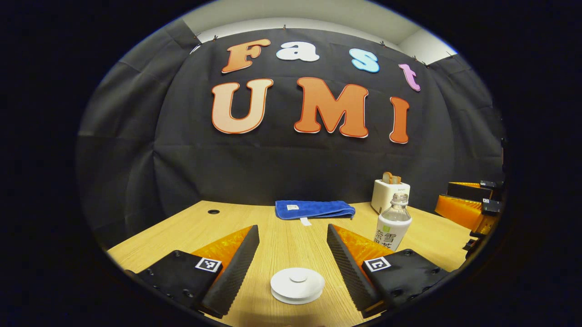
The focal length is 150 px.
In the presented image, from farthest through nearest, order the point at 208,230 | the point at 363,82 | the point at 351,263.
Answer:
the point at 363,82
the point at 208,230
the point at 351,263

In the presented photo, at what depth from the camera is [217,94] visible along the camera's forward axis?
55.0cm

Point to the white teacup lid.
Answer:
(298,285)

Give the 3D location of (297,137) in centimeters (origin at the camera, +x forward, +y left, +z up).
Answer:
(60.9, -2.7, 14.2)

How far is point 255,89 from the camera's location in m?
0.560

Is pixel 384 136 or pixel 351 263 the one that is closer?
pixel 351 263

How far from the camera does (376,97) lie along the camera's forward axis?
0.553 m

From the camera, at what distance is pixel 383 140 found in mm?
578

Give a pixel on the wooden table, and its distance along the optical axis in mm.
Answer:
(282, 236), 408 mm

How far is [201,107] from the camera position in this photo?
0.552 metres

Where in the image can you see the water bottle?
(393, 225)

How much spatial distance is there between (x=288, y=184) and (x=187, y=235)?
479 mm

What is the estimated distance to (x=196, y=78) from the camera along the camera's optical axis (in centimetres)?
51.1

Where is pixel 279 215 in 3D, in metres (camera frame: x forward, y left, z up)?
(0.562, 0.048, -0.224)

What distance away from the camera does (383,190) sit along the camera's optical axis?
0.505m

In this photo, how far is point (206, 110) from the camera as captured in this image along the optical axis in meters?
0.561

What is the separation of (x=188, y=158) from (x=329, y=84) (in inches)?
30.41

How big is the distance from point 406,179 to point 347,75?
0.685 meters

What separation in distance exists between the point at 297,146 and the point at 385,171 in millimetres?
456

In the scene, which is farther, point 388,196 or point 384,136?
point 384,136

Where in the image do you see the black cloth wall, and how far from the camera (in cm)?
(282,168), 63.6 cm

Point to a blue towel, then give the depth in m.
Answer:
[313,210], 0.568 m
